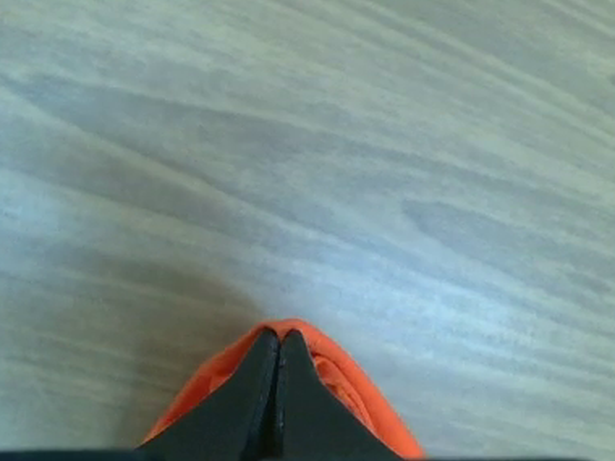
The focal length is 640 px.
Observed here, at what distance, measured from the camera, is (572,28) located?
8.67 inches

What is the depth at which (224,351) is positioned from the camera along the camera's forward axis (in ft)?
0.63

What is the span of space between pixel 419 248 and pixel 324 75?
6.3 centimetres

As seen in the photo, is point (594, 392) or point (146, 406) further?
point (594, 392)

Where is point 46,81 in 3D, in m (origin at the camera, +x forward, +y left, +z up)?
(0.174, 0.071, 0.040)

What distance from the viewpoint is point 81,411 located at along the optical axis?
0.18 m

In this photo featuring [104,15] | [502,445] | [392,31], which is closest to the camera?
[104,15]

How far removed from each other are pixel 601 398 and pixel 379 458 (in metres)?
0.19

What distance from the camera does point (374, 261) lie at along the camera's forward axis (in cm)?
20.4

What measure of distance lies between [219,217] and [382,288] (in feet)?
0.19

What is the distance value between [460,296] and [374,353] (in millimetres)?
36

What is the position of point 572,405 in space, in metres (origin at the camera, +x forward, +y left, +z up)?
(0.231, -0.098, -0.065)

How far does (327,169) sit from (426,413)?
90mm

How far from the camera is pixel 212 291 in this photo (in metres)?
0.19

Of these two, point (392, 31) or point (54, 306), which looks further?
point (392, 31)

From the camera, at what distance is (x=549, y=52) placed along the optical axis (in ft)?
0.72

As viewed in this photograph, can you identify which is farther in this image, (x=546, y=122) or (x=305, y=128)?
(x=546, y=122)

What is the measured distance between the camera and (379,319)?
206mm

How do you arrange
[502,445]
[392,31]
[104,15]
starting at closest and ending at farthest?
[104,15]
[392,31]
[502,445]

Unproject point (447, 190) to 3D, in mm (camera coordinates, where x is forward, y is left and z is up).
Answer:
(210, -46, 13)

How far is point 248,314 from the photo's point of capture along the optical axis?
0.636 feet

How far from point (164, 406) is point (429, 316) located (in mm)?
91

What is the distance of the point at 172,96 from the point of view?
0.18m
